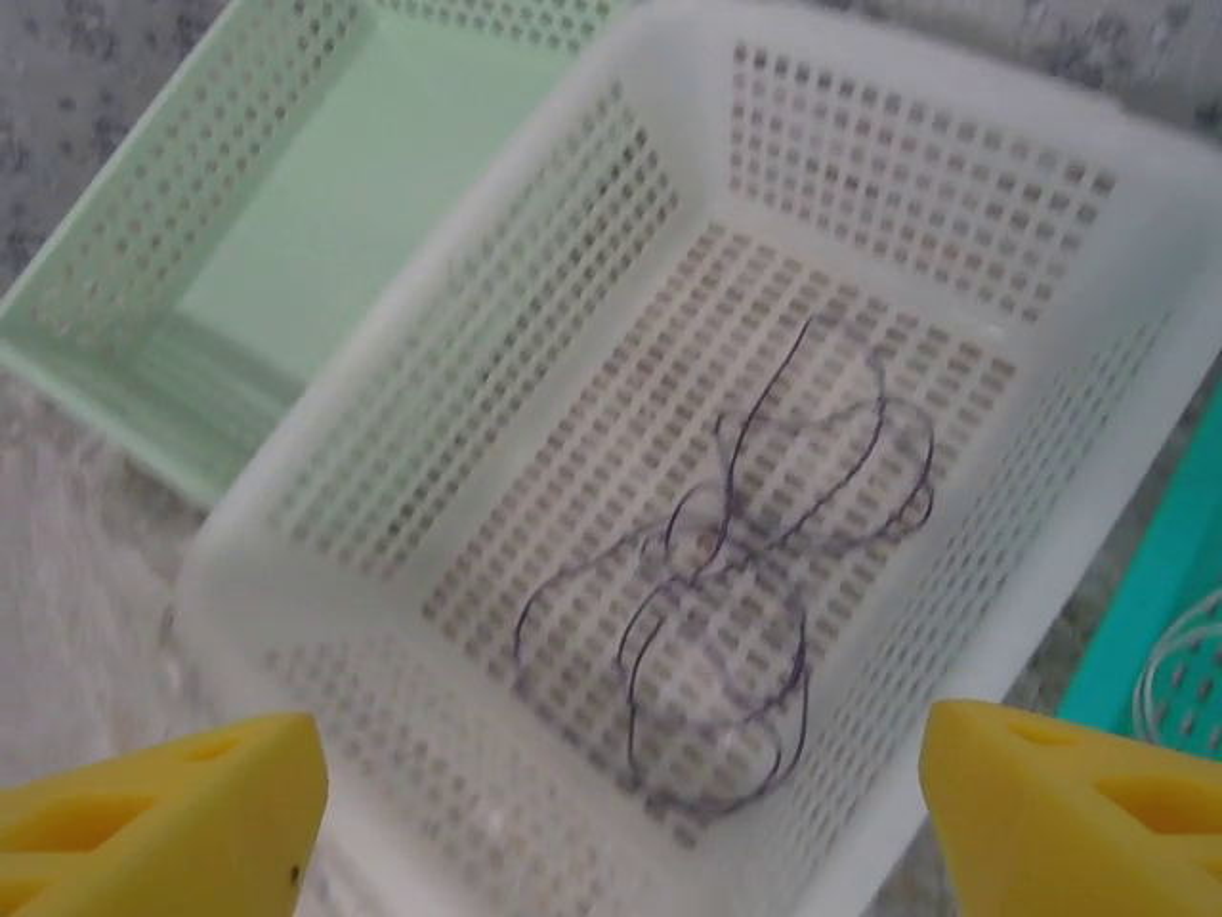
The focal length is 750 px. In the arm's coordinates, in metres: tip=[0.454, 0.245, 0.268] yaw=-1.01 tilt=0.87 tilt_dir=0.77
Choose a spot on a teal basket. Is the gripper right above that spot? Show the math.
Teal basket: pixel (1177, 564)
Going straight down, the gripper lands at: (763, 761)
Gap right in the picture ≈ 0.126 m
Gap up in the picture ≈ 0.047 m
Picture right, in the arm's axes = (cos(yaw), sin(yaw)) = (cos(-1.01), sin(-1.01)) = (0.532, -0.847)
Picture up, in the arm's axes = (-sin(yaw), cos(yaw)) = (0.847, 0.532)
Move = gap right × picture right + gap up × picture up = 0.126 × (0.532, -0.847) + 0.047 × (0.847, 0.532) = (0.107, -0.082) m
Target = tip + move = (0.454, 0.245) + (0.107, -0.082) = (0.561, 0.163) m
Distance to move = √(0.107² + (-0.082)²) = 0.135 m
Lined up (within 0.02 m)? 0.135 ≥ 0.02, so no
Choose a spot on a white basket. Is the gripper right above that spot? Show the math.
White basket: pixel (739, 170)
Going straight down, the gripper lands at: (763, 761)
Gap right in the picture ≈ 0.017 m (measured in the arm's xy plane; from this camera angle, the point appears left of the landing spot)
Gap up in the picture ≈ 0.275 m
Picture right, in the arm's axes = (cos(yaw), sin(yaw)) = (cos(-1.01), sin(-1.01)) = (0.532, -0.847)
Picture up, in the arm's axes = (-sin(yaw), cos(yaw)) = (0.847, 0.532)
Move = gap right × picture right + gap up × picture up = 0.017 × (0.532, -0.847) + 0.275 × (0.847, 0.532) = (0.242, 0.132) m
Target = tip + move = (0.454, 0.245) + (0.242, 0.132) = (0.696, 0.377) m
Distance to move = √(0.242² + 0.132²) = 0.276 m
Lined up (within 0.02 m)? 0.276 ≥ 0.02, so no
